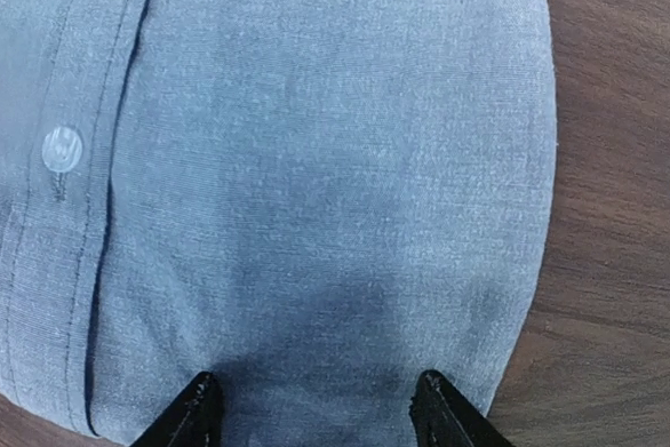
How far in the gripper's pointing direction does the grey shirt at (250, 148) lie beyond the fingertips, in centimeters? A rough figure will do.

3 centimeters in the pointing direction.

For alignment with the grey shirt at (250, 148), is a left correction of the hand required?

yep

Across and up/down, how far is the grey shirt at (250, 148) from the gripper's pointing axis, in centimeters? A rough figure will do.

The gripper should go 2 centimeters left and 6 centimeters up.

